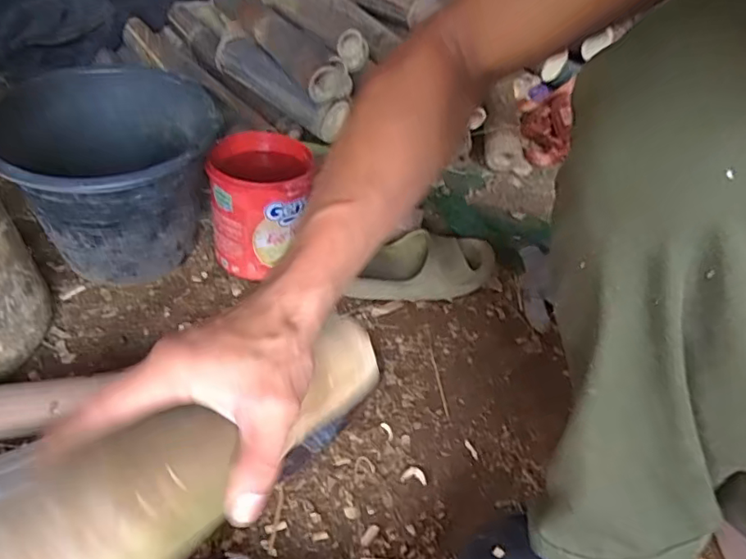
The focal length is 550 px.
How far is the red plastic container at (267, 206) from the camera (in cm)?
77.5
